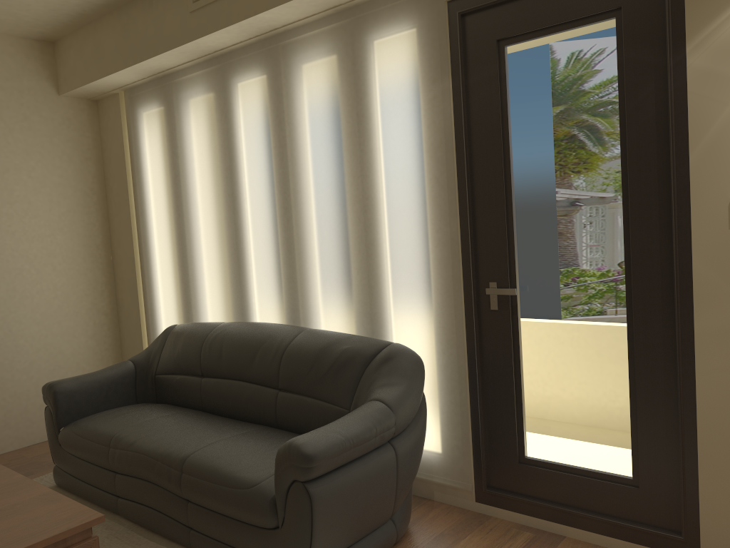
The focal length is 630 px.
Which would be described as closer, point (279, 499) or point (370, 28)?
point (279, 499)

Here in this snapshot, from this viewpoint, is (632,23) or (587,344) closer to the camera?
(632,23)

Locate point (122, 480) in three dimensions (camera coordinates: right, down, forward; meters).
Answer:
(-1.26, 1.07, 3.28)

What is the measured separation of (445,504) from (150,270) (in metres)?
2.83

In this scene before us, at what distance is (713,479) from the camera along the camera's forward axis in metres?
2.43

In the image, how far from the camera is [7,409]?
15.0 ft

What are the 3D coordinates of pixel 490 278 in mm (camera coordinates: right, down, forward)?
(590, 22, 2983)

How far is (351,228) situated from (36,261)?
2.70 metres

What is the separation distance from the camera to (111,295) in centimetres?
518

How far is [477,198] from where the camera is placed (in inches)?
117

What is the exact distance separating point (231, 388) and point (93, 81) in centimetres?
251

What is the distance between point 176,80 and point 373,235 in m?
2.00

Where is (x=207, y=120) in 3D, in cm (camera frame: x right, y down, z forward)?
(-104, -101, 416)

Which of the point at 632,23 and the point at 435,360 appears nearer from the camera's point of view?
the point at 632,23

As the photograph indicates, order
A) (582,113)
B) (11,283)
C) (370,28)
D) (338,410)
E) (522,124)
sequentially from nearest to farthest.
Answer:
(582,113), (522,124), (338,410), (370,28), (11,283)

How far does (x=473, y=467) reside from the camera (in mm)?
3125

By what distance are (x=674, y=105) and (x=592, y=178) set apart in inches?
16.5

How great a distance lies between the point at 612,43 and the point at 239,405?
2.55m

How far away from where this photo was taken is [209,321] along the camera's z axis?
437 cm

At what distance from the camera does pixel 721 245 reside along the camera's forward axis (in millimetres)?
2328

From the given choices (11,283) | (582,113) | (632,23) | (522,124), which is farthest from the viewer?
(11,283)

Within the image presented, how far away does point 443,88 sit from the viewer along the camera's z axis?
299 centimetres

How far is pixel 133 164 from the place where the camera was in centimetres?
479
